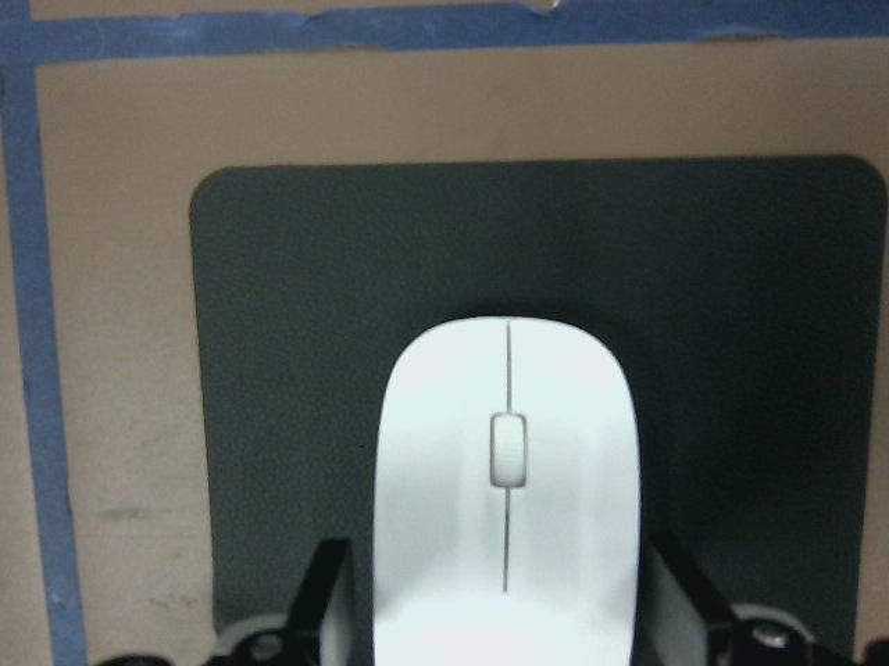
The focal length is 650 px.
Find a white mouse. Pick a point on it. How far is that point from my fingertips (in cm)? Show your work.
Where the fingertips would meet: pixel (494, 565), depth: about 16.0 cm
White mouse: pixel (507, 500), depth: about 14.2 cm
Forward = object depth - fingertip depth = 14.2 - 16.0 = -1.8 cm
Right of the fingertips: about 0.1 cm
Down from the fingertips: about -2.1 cm
Distance = sqrt(forward^2 + right^2 + down^2) = sqrt((-1.8)^2 + 0.1^2 + (-2.1)^2) = 2.8 cm
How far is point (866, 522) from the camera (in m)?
0.158
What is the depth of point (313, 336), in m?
0.160
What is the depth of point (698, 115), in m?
0.148
